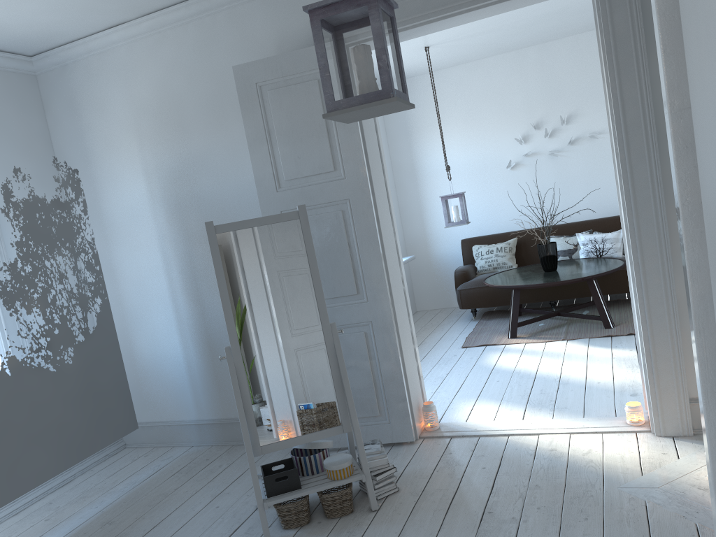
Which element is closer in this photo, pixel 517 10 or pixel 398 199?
pixel 517 10

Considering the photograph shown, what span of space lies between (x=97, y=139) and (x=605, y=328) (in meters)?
4.33

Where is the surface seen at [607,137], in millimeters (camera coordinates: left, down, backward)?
(-2694, -1540, -6699)

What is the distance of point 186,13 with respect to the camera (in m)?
3.73

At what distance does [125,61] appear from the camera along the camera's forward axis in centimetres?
402

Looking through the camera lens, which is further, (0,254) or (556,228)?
(556,228)

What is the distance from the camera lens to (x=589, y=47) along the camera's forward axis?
21.7 feet

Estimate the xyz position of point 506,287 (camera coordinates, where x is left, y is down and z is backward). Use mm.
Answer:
(-1327, 70, -5538)

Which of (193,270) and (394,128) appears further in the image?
(394,128)

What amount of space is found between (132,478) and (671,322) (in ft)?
10.8

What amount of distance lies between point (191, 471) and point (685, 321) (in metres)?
2.96

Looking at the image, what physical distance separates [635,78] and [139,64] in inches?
116

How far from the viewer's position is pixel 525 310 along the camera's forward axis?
6.34 meters

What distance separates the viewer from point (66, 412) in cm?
357

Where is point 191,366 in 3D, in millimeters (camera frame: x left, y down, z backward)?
(1143, 593, -4267)

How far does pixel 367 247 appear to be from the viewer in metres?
3.54

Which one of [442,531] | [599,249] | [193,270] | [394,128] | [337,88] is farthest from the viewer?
[394,128]

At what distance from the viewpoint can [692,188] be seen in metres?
0.56

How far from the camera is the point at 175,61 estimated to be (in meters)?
3.89

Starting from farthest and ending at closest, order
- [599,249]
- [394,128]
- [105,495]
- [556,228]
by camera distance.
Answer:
[394,128] > [556,228] > [599,249] > [105,495]

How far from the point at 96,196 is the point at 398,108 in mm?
3109

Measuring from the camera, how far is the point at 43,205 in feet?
11.8

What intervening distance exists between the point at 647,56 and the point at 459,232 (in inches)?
178
